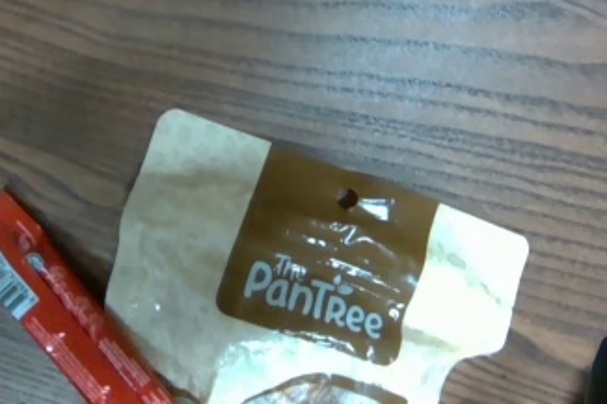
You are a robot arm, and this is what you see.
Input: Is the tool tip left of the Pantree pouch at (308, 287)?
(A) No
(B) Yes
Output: B
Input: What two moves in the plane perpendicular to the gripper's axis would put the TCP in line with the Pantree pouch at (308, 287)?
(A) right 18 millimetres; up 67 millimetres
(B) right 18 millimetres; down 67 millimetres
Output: B
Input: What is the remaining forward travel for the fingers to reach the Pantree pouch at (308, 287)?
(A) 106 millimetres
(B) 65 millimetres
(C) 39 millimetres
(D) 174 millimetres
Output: A
